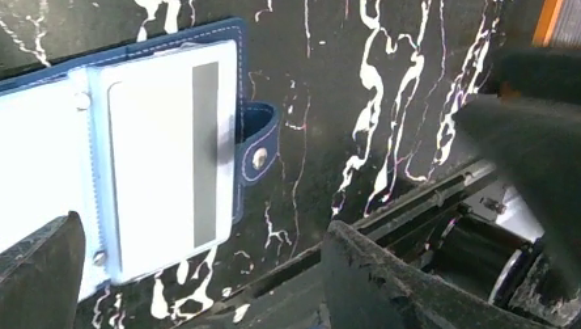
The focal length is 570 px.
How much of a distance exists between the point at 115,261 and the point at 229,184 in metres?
0.060

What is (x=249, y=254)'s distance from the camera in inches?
12.32

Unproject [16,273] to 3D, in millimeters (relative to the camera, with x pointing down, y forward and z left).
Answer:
(20, 96, 50)

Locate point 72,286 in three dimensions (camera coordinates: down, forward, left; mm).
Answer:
(30, 135, 54)

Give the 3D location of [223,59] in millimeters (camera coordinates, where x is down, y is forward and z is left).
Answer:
(-41, 221, 27)

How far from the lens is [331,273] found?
0.455ft

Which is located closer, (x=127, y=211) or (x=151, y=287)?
(x=127, y=211)

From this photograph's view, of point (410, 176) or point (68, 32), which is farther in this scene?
point (410, 176)

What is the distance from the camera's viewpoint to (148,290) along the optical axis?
10.38 inches

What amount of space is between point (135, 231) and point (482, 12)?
0.935ft

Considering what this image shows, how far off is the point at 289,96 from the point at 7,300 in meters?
0.207

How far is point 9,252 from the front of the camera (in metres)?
0.108

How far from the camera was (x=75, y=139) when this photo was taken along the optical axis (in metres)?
0.190

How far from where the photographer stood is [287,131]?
293mm

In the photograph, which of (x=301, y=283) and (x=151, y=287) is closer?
(x=151, y=287)

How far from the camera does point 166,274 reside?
269 millimetres

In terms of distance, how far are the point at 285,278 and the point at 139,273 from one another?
0.447 ft

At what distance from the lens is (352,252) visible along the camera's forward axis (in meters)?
0.121

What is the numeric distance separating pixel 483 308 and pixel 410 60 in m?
0.277

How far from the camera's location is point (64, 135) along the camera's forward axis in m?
0.186

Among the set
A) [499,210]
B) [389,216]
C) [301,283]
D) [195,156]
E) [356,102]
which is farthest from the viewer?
[499,210]

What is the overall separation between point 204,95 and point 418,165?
0.775 feet

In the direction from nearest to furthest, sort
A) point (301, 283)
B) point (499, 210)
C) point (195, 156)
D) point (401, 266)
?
point (401, 266)
point (195, 156)
point (301, 283)
point (499, 210)
